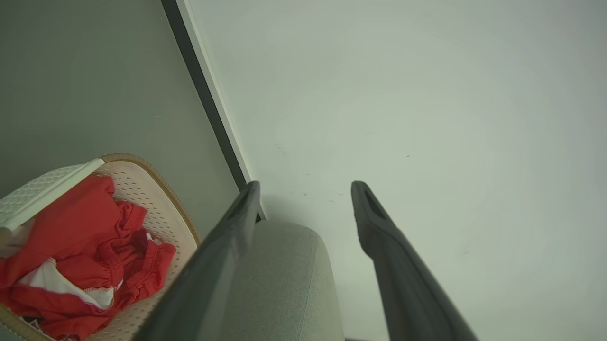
**Measure the point at (451, 165) to the point at (490, 180), straight line. In cm, please. Roughly is fine. Say it as you would aloud.**
Thirteen centimetres.

**How far off is the point at (146, 260) from the point at (259, 122)? In cm, please. Roughly is fine. Say it as you would aloud.**
Forty-five centimetres.

**Where along the depth axis is the point at (146, 260), counting from the camera? In cm, please. Roughly is fine. Say it as you would aloud.**
Forty centimetres.

**Tell me how far into the scene the point at (490, 180) sits, measured from the camera. In cm, please. Roughly is fine. Say it as you would aloud.**
Sixty-six centimetres.

